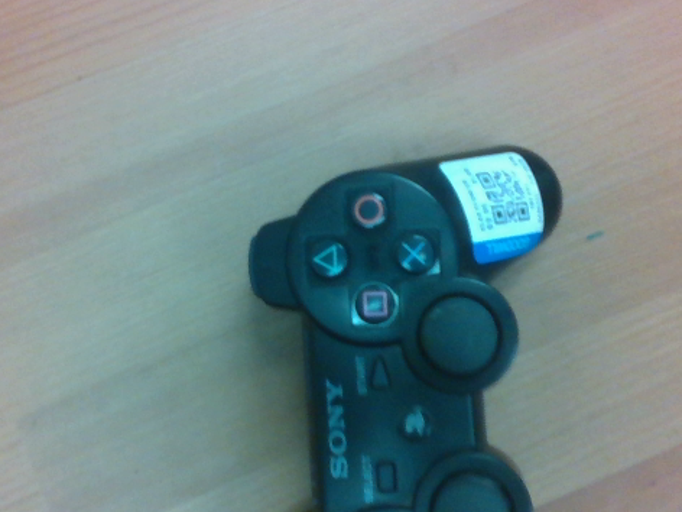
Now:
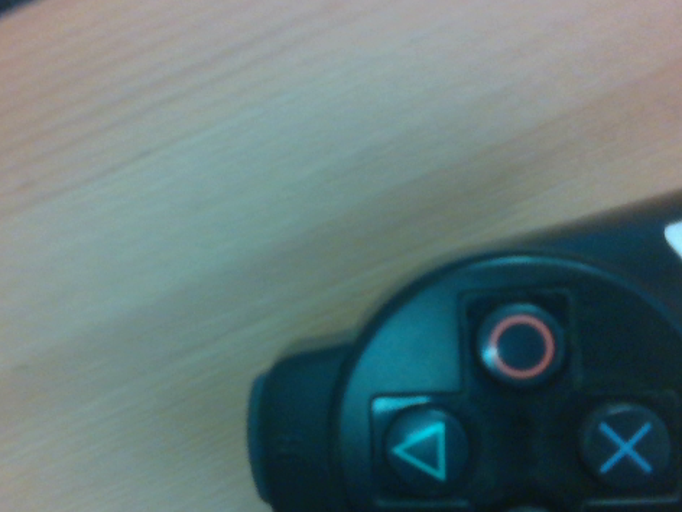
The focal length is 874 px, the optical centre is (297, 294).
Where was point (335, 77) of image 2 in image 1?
[220, 31]
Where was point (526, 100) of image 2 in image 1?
[352, 54]
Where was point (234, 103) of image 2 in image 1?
[148, 45]
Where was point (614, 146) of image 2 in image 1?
[412, 89]
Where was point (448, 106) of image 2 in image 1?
[298, 55]
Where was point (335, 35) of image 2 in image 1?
[221, 2]
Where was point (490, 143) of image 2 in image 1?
[327, 83]
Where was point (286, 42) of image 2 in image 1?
[186, 5]
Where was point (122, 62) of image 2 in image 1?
[68, 13]
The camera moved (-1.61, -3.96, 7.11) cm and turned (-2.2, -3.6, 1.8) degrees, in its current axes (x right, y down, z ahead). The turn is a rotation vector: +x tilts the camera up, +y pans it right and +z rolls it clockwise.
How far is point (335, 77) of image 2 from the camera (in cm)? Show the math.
Same point in image 1: (220, 31)
Lens distortion: small
With the camera's turn undone = (220, 31) rotated by (2.2, 3.6, -1.8) degrees = (266, -3)
Disparity in y = -3 − 77 = -80 px
Pixels from centre = -3 − 294 = -297 px
Depth = (focal length × move down − pixels from centre × move ahead) ÷ disparity = (874 × (-3.96) − (-297) × 7.11) ÷ (-80) = (-3461.04 − (-2111.67)) ÷ (-80) = -1349.37 ÷ (-80) = 16.9 cm
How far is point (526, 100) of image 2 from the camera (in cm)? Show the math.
Same point in image 1: (352, 54)
Lens distortion: small
With the camera's turn undone = (352, 54) rotated by (2.2, 3.6, -1.8) degrees = (400, 13)
Disparity in x = 400 − 526 = -126 px
Pixels from centre = 400 − 297 = 103 px
Depth = (focal length × move right − pixels from centre × move ahead) ÷ disparity = (874 × (-1.61) − 103 × 7.11) ÷ (-126) = (-1407.14 − 732.33) ÷ (-126) = -2139.47 ÷ (-126) = 17.0 cm
